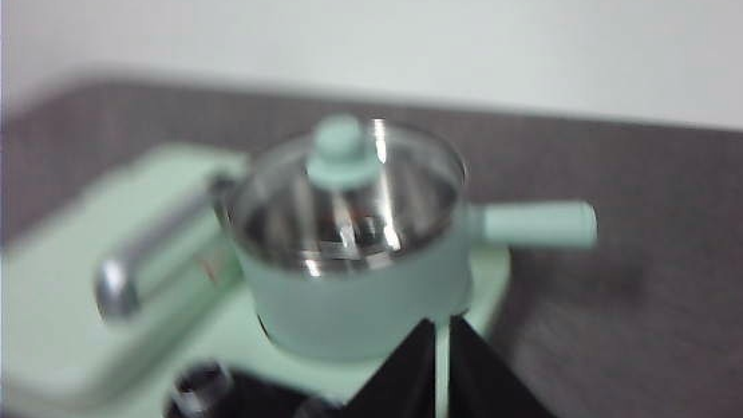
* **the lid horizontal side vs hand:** Left
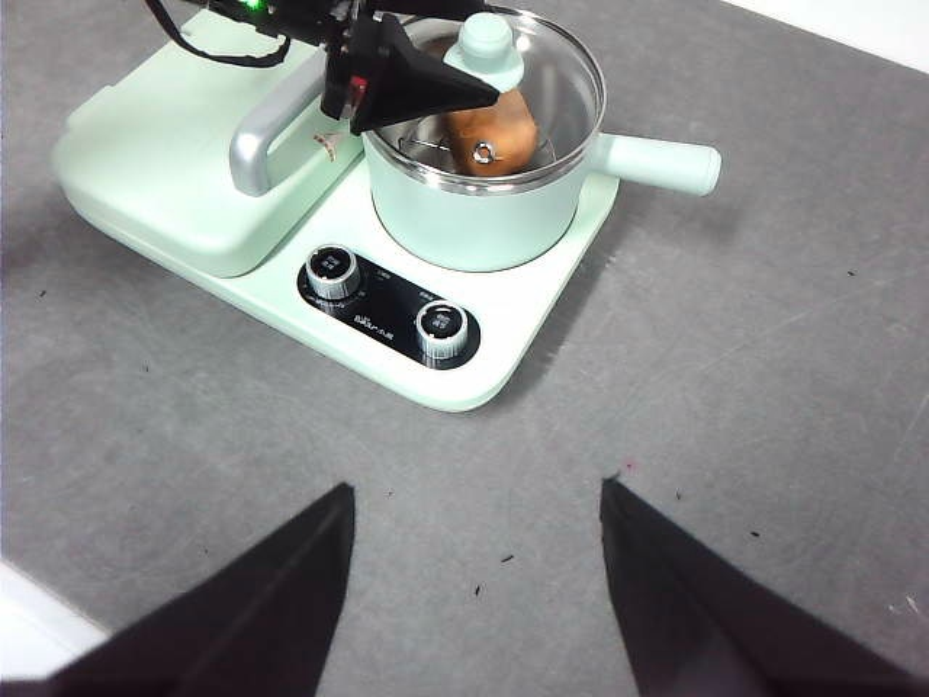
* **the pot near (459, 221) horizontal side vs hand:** Left
